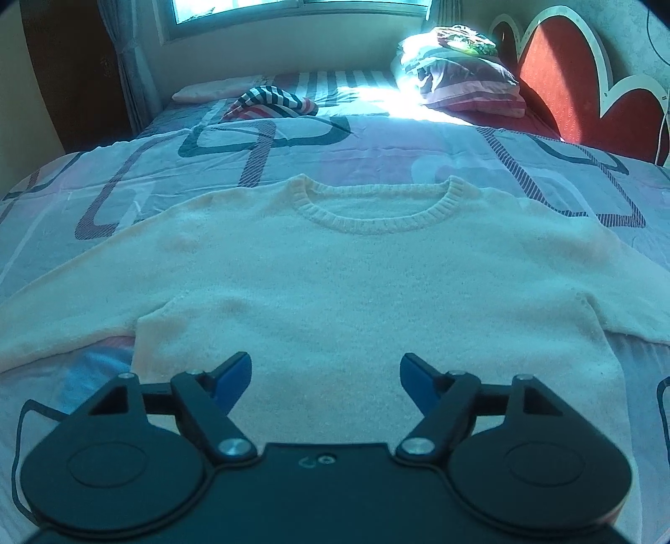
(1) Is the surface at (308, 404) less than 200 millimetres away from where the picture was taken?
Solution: yes
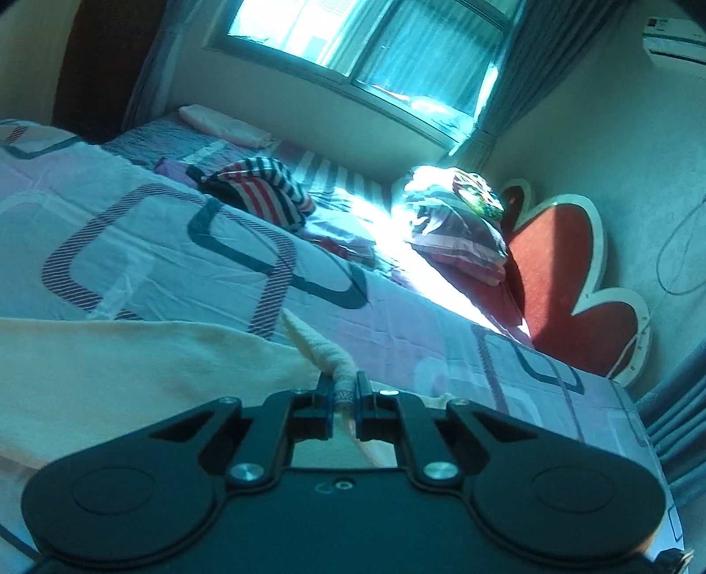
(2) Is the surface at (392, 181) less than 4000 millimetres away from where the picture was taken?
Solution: yes
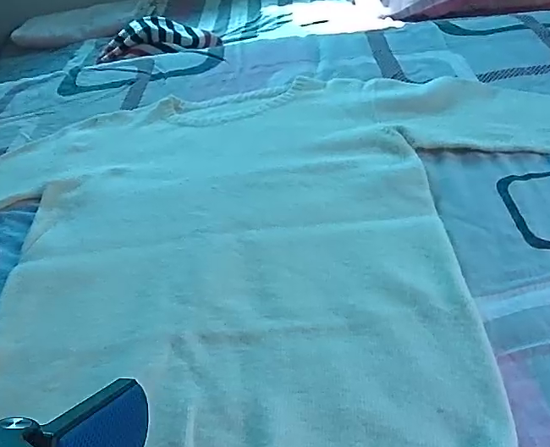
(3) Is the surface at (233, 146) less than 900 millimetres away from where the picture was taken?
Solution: yes
